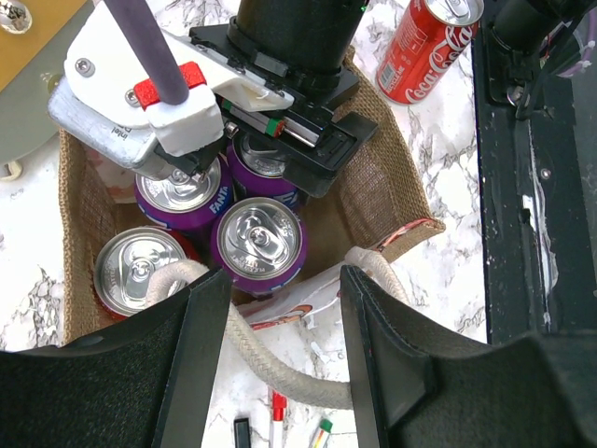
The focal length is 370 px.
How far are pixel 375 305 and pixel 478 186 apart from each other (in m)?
0.356

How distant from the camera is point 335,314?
34.3 cm

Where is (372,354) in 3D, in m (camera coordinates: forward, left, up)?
(0.078, -0.015, -0.027)

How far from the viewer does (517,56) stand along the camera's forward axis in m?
0.435

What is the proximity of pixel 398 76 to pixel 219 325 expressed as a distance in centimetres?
33.0

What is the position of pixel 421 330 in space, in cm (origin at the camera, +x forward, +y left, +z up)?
(8.1, -2.7, -2.3)

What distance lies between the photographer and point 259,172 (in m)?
0.237

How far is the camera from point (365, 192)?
0.263 meters

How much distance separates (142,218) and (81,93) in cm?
23.0

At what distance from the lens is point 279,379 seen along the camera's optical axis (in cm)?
12.8

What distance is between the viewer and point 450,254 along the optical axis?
0.374m

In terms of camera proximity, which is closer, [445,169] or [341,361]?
[341,361]

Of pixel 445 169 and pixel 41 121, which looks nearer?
pixel 41 121

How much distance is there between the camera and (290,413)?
0.315 m

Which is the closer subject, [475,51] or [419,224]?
[419,224]

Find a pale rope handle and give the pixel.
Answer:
(280,376)

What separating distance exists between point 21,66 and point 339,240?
11.17 inches

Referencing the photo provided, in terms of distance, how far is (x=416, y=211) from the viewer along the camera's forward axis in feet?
0.697
